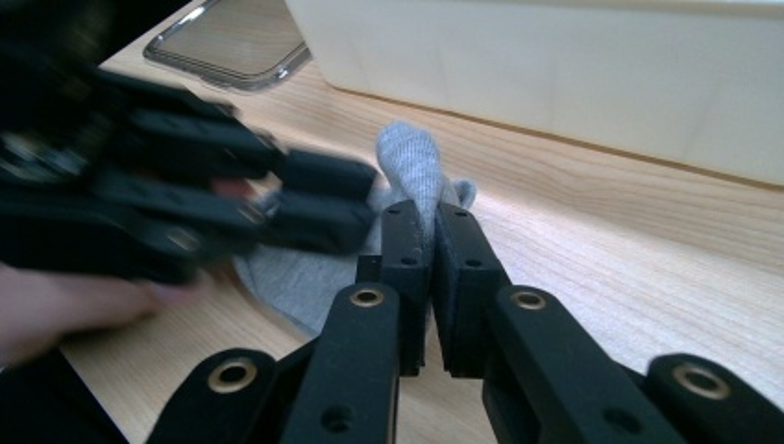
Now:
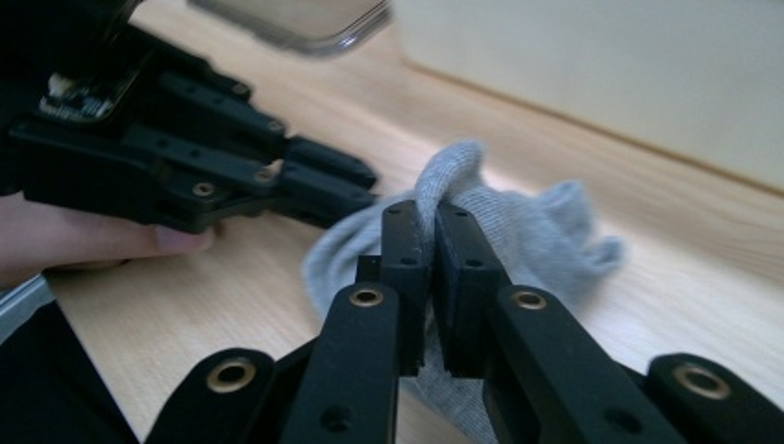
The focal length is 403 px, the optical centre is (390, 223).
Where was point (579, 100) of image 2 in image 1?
[461, 96]
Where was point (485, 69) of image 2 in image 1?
[387, 81]
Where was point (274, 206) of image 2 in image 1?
moved
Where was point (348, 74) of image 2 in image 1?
[282, 101]
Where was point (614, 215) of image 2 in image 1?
[496, 184]
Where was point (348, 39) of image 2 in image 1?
[282, 71]
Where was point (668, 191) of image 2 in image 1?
[538, 159]
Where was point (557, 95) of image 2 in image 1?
[444, 94]
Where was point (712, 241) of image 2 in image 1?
[570, 192]
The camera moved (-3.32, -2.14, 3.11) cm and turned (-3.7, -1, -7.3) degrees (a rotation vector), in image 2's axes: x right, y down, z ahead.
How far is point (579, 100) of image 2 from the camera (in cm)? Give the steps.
In image 1: (461, 96)
Lens distortion: small
Without the rotation = (461, 96) rotated by (3.7, 1, 7.3) degrees = (488, 77)
Parallax in x = 488 − 579 = -91 px
Pixels from centre = 488 − 390 = 98 px
Depth = (focal length × move right − pixels from centre × move ahead) / parallax = (403 × (-3.32) − 98 × 3.11) / (-91) = (-1337.96 − 304.78) / (-91) = -1642.74 / (-91) = 18.1 cm
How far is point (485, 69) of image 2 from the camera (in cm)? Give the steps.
In image 1: (387, 81)
Lens distortion: small
Without the rotation = (387, 81) rotated by (3.7, 1, 7.3) degrees = (414, 52)
Parallax in x = 414 − 485 = -71 px
Pixels from centre = 414 − 390 = 24 px
Depth = (focal length × move right − pixels from centre × move ahead) / parallax = (403 × (-3.32) − 24 × 3.11) / (-71) = (-1337.96 − 74.64) / (-71) = -1412.6 / (-71) = 19.9 cm
